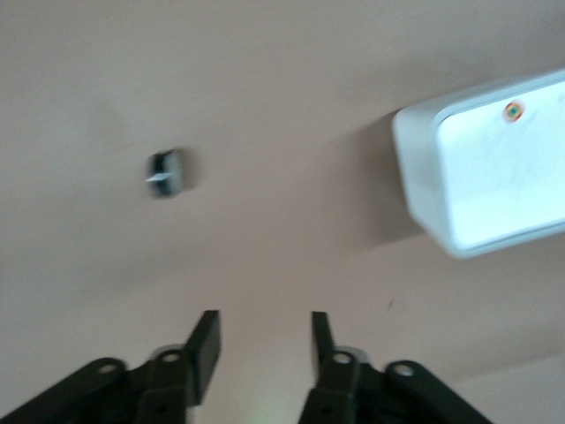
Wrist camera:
(1) Quick one: depth of the spot at (504, 323) in m? Roughly is fine. Answer in a sentence.
Solution: The camera depth at the spot at (504, 323) is 0.51 metres.
(2) Which would the camera see as farther away: the spot at (292, 270) or the black chunk at (166, 172)? Answer in a sentence.
Solution: Out of the spot at (292, 270) and the black chunk at (166, 172), the one further from the camera is the spot at (292, 270).
(3) Give the depth of the spot at (524, 124) relative to the camera. I need it in m. Roughly is fine. Answer in a sentence.
Solution: The distance between the lens and the spot at (524, 124) is 0.29 metres.
(4) At what distance from the camera does the spot at (135, 41) appear in m? Roughly is fine. Answer in a sentence.
Solution: Looking through the camera, the spot at (135, 41) is about 0.37 metres away.
(5) Okay, the spot at (387, 381) versus the spot at (131, 224): which one's closer to the camera? Answer in a sentence.
Solution: Comparing how far the spot at (387, 381) and the spot at (131, 224) are from the camera, the nearer is the spot at (387, 381).
(6) How far is the spot at (312, 107) from where the picture was taken in m? Roughly is fine. Answer in a sentence.
Solution: From the lens, the spot at (312, 107) is about 0.40 metres away.
(7) how far between the spot at (135, 41) and the black chunk at (166, 172)
I need it in m. Roughly is fine. Answer in a sentence.
Solution: In the real scene, the spot at (135, 41) and the black chunk at (166, 172) are separated by 0.15 metres, point to point.
